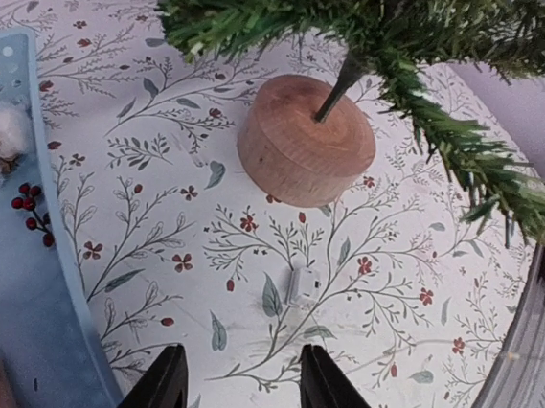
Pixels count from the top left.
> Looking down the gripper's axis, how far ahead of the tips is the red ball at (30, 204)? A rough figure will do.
11 cm or so.
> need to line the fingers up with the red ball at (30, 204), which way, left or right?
The red ball at (30, 204)? left.
